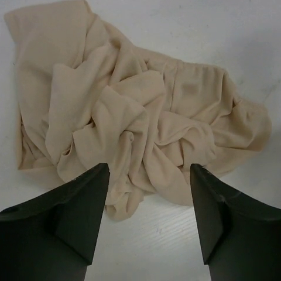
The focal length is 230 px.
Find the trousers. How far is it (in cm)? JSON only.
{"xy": [131, 117], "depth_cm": 24.1}
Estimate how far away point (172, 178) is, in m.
0.27
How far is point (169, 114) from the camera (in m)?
0.28
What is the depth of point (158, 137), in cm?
26.3
